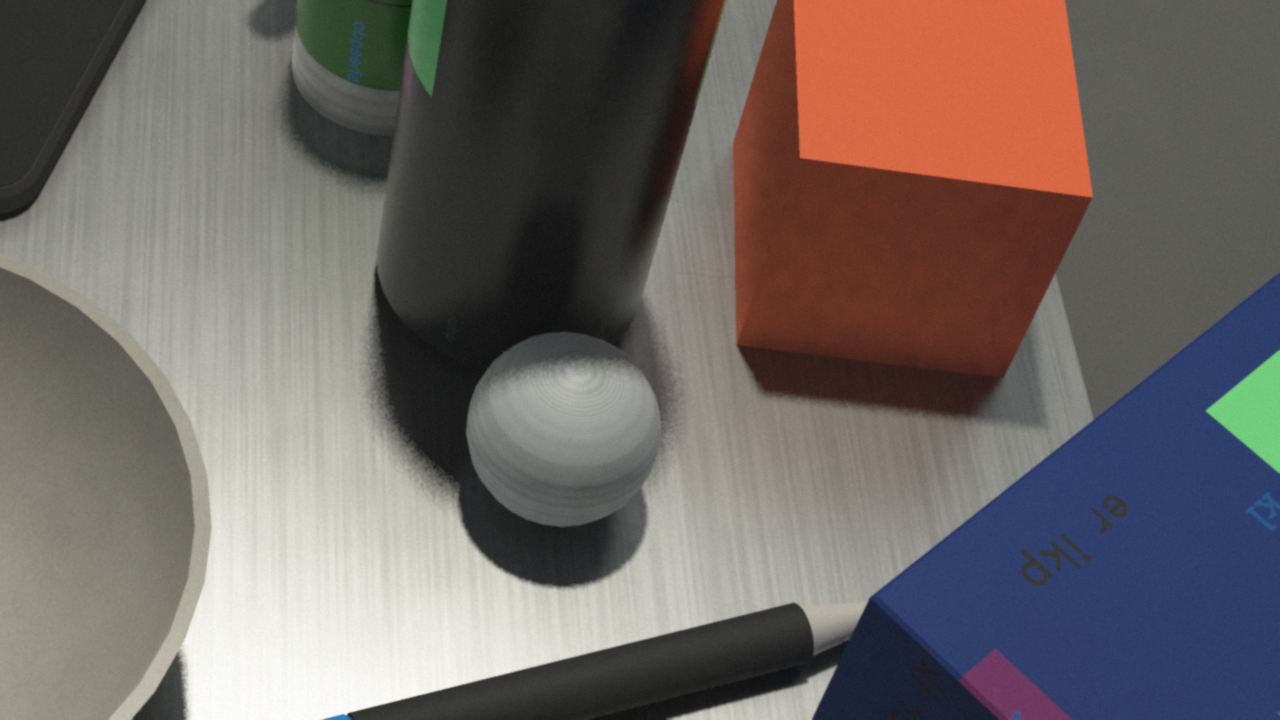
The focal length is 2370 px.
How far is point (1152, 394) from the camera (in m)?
0.457
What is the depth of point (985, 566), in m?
0.425
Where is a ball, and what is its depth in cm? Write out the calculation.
Position in the image: (563, 429)
Edges: (495, 497), (632, 360)
Size in the image = √((632 - 495)² + (497 - 360)²) = 194 px
Real size ≈ 3.9 cm
Distance from the camera = focal length × real size / size in the image = 2370 × 3.9 / 194 = 47.6 cm
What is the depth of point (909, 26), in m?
0.517
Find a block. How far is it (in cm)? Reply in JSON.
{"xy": [906, 179], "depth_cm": 49.1}
